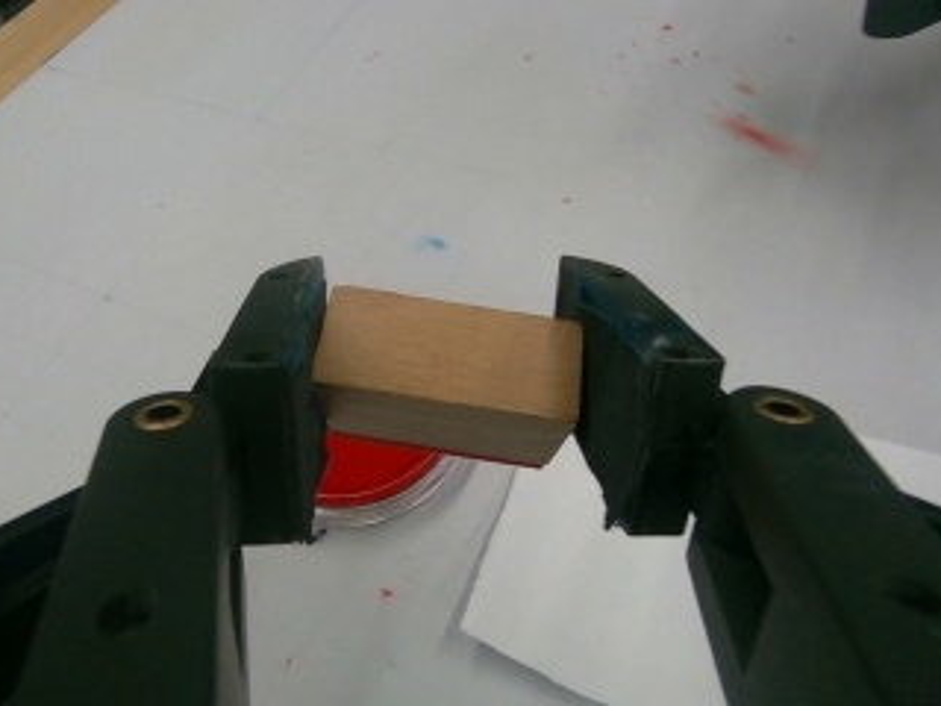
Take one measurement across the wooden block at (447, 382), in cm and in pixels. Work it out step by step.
Physical size: about 2.3 cm
Edges: (437, 448), (459, 305)
Apparent size = sqrt((459 - 437)^2 + (448 - 305)^2) = 145 px
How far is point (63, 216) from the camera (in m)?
0.296
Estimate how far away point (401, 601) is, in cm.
18.9
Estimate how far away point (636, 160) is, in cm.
27.6
